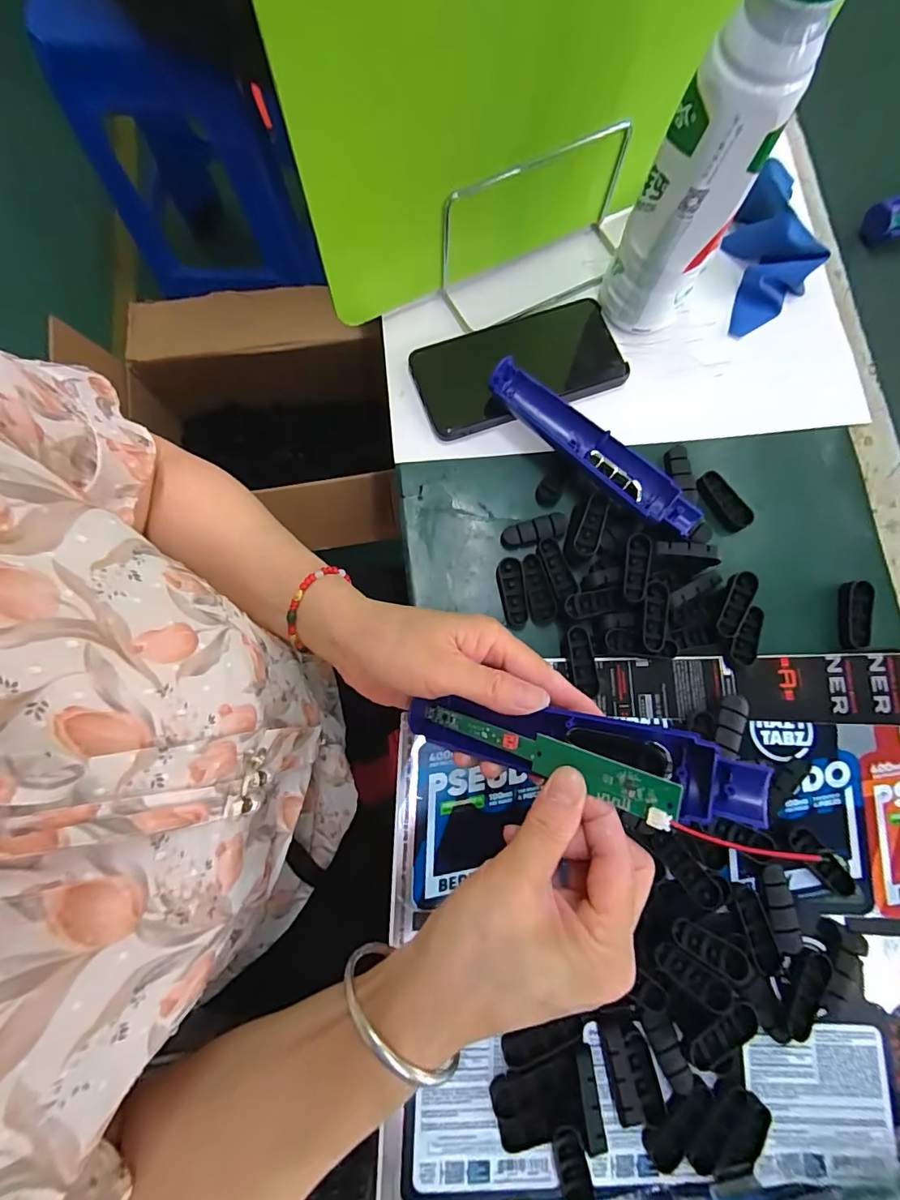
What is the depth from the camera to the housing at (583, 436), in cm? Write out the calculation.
Edge pixels: (491, 374), (698, 531)
True size across the line of sight ≈ 18.3 cm
Size in the image = √((698 − 491)² + (531 − 374)²) = 260 px
Focal length ≈ 480 px
Depth = focal length × true size / size in the image = 480 × 18.3 / 260 = 33.8 cm
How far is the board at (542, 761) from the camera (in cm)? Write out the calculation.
Edge pixels: (412, 707), (678, 812)
True size across the line of sight ≈ 14.4 cm
Size in the image = √((678 − 412)² + (812 − 707)²) = 286 px
Depth = focal length × true size / size in the image = 480 × 14.4 / 286 = 24.2 cm
